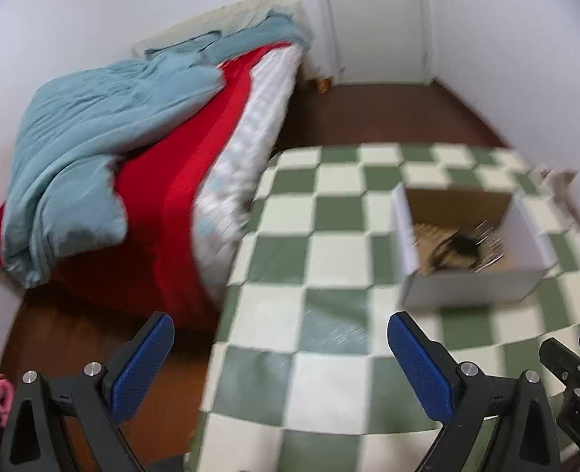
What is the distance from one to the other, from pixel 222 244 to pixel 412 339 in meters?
0.342

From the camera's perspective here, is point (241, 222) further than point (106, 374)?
Yes

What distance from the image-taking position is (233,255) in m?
0.398

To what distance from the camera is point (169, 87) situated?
2.005 feet

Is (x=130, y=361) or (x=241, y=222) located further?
(x=241, y=222)

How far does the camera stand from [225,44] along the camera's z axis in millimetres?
1477

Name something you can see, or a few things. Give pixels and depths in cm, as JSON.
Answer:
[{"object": "bed", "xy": [158, 161], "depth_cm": 46.9}]

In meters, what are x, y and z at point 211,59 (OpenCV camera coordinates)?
(-0.534, -1.231, 1.460)

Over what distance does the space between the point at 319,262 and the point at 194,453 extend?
0.863 ft

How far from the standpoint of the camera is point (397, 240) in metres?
0.267

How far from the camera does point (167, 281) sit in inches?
17.16

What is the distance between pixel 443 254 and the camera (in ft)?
0.918

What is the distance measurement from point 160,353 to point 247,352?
7.00 inches

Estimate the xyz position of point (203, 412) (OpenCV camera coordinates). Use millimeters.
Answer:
(-86, 180, 211)

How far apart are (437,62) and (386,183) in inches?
85.14

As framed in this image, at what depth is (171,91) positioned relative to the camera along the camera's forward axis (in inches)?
23.73

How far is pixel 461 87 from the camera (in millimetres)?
1367

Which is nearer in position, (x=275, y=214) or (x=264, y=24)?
(x=275, y=214)
